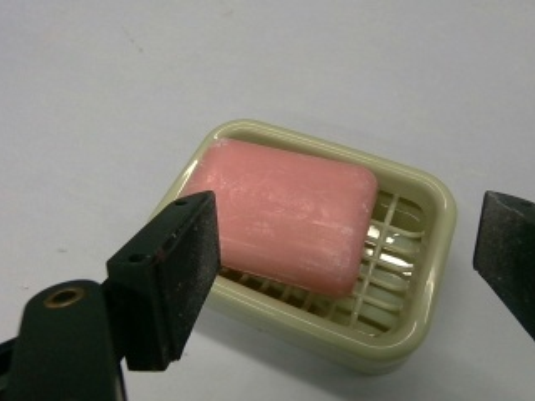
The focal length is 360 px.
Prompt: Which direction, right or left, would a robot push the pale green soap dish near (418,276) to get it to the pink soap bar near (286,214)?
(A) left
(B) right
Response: A

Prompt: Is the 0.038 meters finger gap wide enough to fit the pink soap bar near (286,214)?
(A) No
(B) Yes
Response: A

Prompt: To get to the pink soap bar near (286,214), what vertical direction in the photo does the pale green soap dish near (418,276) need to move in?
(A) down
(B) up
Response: B

